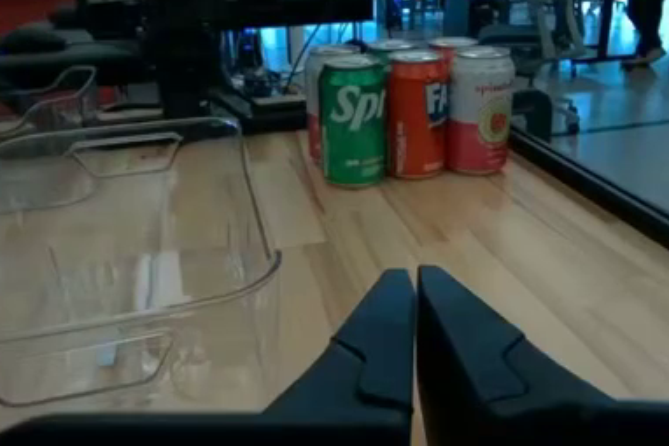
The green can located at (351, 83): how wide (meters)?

0.061 m

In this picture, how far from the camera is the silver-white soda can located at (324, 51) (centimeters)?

53.5 cm

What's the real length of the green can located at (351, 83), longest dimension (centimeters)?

12.4 cm

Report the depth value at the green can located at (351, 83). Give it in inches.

20.5 in

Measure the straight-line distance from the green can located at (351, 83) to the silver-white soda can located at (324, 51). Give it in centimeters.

4.3 cm

